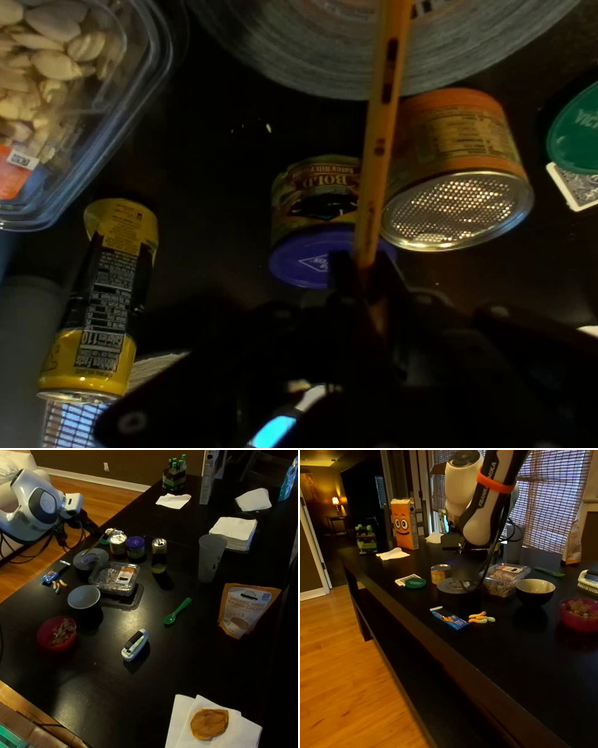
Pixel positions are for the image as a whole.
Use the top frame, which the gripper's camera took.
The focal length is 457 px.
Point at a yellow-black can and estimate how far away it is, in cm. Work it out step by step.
Location: (105, 299)
Opposite edges: (78, 402), (130, 201)
Size in the image = √((130 - 78)² + (402 - 201)²) = 208 px
Actual size ≈ 14.3 cm
Depth = focal length × actual size / size in the image = 457 × 14.3 / 208 = 31.4 cm
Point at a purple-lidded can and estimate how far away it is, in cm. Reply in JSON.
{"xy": [302, 253], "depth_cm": 29.7}
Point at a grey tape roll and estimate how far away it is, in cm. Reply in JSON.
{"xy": [308, 62], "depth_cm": 18.8}
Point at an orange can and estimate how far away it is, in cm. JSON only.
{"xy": [454, 139], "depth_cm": 23.7}
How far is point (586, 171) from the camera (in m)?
0.300
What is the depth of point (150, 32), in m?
0.151
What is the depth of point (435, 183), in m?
0.232
